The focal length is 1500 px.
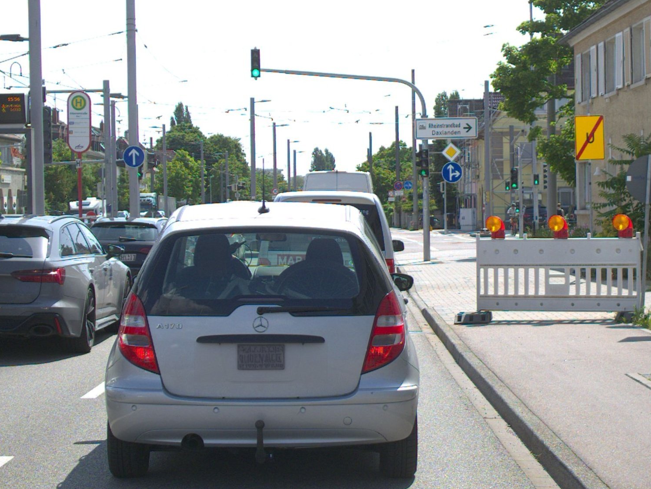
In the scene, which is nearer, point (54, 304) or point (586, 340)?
point (54, 304)

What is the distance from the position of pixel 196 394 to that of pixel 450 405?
4427 millimetres

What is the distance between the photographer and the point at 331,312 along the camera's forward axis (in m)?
7.95

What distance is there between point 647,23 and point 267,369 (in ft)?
92.7

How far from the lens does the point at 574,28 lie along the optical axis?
147 feet

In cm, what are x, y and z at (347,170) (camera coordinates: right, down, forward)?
(54, -179, 3679)

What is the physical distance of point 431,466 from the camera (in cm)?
910

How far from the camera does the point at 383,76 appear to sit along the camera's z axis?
142ft

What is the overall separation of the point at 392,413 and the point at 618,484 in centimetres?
125

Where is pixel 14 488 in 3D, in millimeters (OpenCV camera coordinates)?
(-1722, 1341, 8322)

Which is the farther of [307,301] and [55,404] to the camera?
[55,404]

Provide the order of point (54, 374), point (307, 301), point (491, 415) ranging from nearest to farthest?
point (307, 301) → point (491, 415) → point (54, 374)

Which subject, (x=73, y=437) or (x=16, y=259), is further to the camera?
(x=16, y=259)

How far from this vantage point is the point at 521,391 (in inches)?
473

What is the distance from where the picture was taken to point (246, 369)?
26.2 ft

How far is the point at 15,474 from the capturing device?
28.9ft

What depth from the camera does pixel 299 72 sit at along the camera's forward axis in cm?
4322

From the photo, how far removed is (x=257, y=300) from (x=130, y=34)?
33.8 metres

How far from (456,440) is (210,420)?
9.31ft

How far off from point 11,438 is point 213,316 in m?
2.79

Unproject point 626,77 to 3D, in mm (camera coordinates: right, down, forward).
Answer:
(7540, -4136, 37569)

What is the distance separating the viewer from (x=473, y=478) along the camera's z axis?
863 cm

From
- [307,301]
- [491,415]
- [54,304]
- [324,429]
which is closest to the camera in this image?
[324,429]
